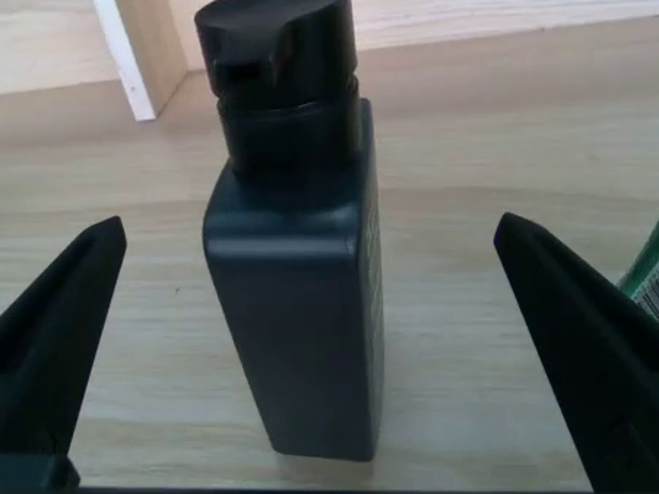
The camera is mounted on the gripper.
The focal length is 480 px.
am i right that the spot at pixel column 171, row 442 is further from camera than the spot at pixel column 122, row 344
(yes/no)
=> No
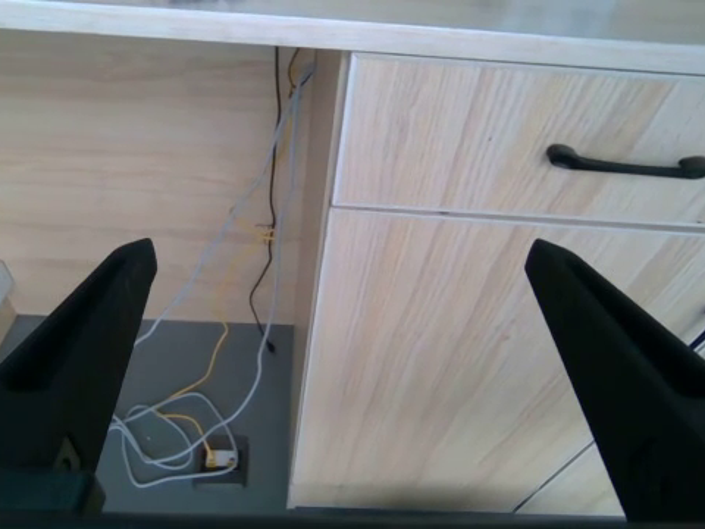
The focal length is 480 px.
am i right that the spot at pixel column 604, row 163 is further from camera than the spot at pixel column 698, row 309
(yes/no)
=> No
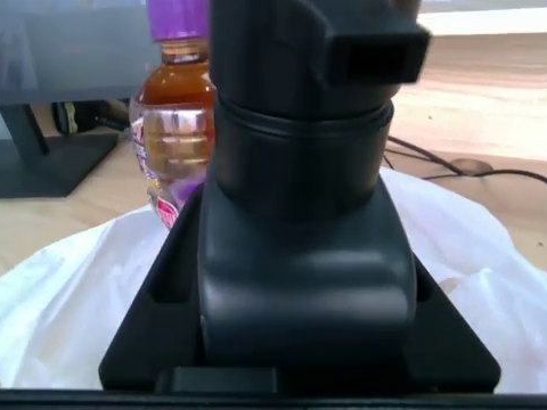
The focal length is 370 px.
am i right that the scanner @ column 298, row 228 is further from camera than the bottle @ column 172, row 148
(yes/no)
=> No
